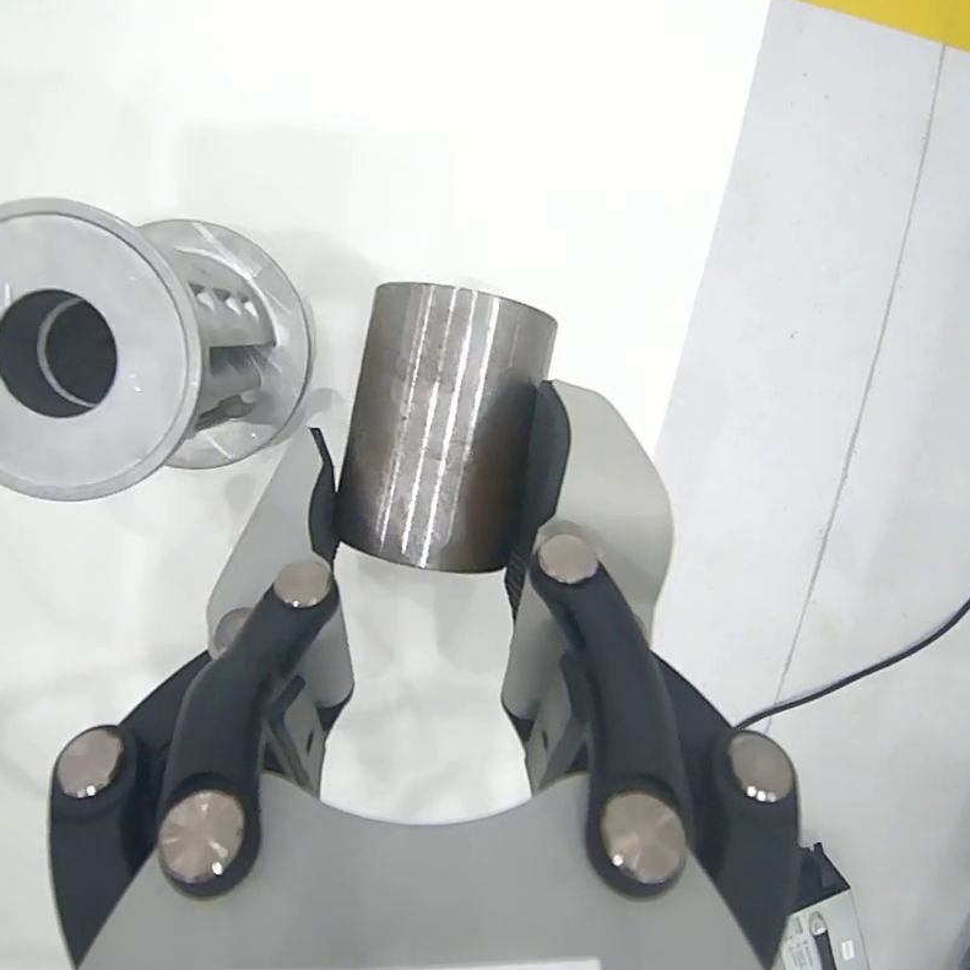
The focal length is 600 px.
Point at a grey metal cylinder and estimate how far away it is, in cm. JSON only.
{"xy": [454, 367], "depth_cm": 10.5}
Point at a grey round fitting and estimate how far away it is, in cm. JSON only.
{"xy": [84, 350], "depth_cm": 10.3}
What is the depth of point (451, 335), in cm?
10.5
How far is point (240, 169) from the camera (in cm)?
14.4
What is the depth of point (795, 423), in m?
0.689
